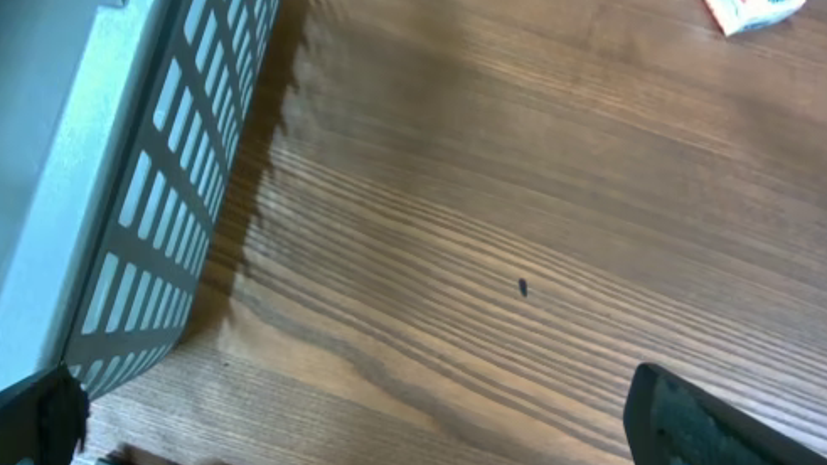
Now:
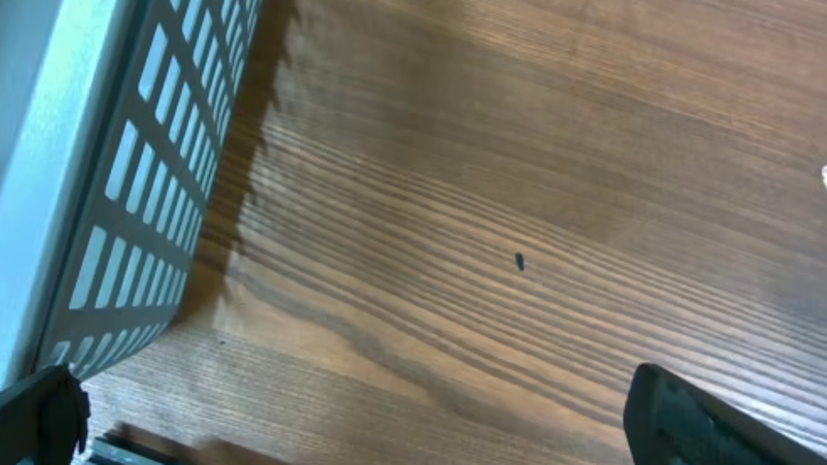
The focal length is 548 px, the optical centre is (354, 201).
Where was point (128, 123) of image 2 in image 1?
[143, 153]
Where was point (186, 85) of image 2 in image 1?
[197, 113]
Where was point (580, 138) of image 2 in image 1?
[583, 166]
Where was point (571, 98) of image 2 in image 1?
[574, 126]
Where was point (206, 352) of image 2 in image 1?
[210, 374]
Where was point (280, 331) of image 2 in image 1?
[284, 353]
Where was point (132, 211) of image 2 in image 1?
[143, 237]
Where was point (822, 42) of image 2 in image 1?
[822, 74]
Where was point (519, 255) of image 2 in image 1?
[522, 281]
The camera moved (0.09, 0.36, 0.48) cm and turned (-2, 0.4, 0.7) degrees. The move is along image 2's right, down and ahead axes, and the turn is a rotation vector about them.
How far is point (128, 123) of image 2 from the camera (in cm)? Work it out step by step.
Match in image 1: (143, 153)
Lens distortion: small
With the camera's turn undone = (143, 153) rotated by (2, -0.4, -0.7) degrees = (137, 136)
Parallax in y = 136 - 123 = 13 px
Pixels from centre = 136 - 201 = -65 px
Depth = (focal length × move down - pixels from centre × move ahead) / parallax = (548 × 0.36 - (-65) × 0.48) / 13 = (197.28 - (-31.2)) / 13 = 228.48 / 13 = 17.6 cm
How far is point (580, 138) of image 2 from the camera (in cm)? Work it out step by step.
Match in image 1: (583, 166)
Lens distortion: small
With the camera's turn undone = (583, 166) rotated by (2, -0.4, -0.7) degrees = (579, 144)
Parallax in y = 144 - 138 = 6 px, too small to triangulate
Estimated depth ≈ 41.8 cm
